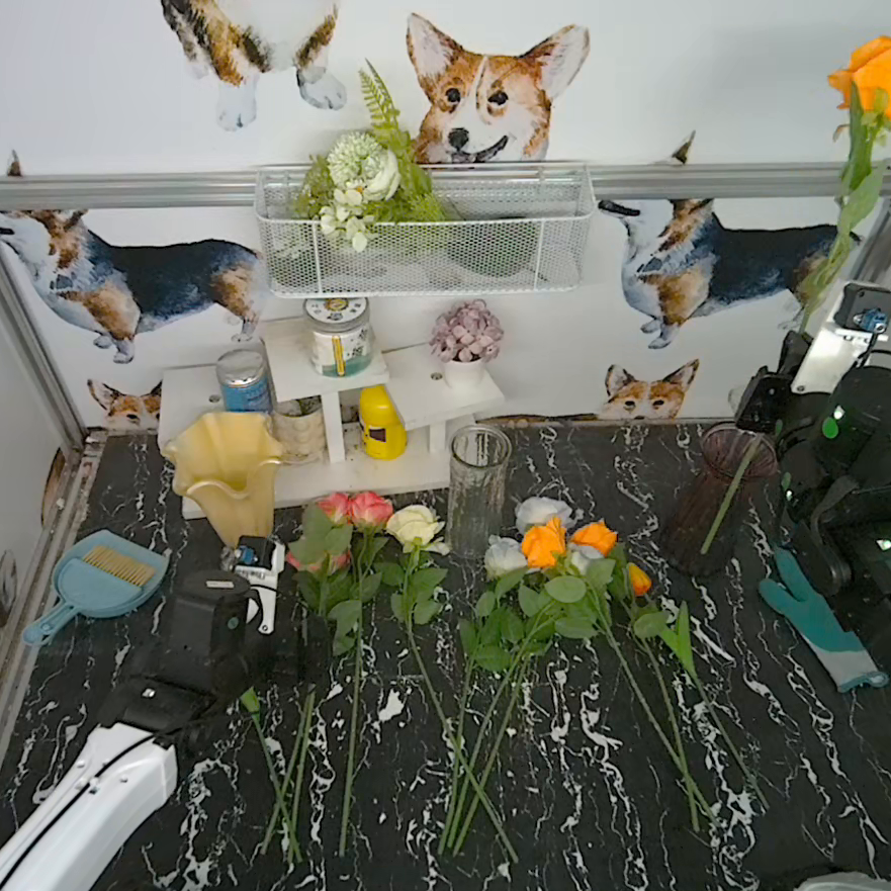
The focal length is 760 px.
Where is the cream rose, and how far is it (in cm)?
(415, 531), 105.9 cm
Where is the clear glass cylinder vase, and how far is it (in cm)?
(478, 464), 94.1 cm
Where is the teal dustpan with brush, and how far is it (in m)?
(101, 573), 1.052 m
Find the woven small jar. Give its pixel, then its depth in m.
(299, 424), 1.137 m
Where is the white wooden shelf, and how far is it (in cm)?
(386, 427), 111.2 cm
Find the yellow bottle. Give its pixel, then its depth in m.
(385, 433), 1.122 m
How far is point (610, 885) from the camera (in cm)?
80.6
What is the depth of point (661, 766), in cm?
88.7
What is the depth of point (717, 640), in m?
0.989
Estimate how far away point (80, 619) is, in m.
1.014
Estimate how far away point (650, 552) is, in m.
1.084
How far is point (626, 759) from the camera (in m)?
0.893
